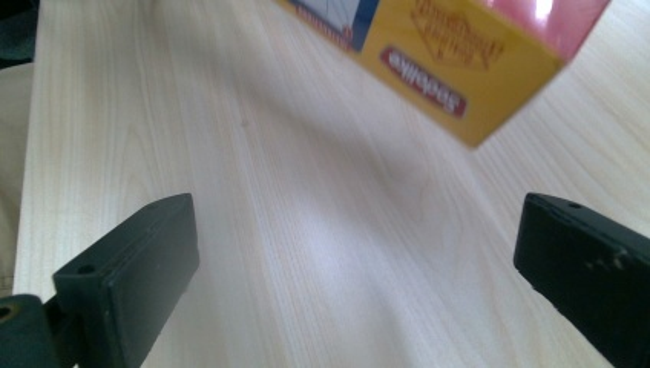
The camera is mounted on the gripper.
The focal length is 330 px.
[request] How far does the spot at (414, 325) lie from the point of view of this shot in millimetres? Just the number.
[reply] 176
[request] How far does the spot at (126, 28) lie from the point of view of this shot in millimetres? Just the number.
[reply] 292
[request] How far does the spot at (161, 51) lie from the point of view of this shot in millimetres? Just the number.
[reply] 277
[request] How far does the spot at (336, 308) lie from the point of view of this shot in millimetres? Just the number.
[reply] 180
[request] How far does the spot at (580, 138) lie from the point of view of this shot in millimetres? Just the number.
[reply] 230
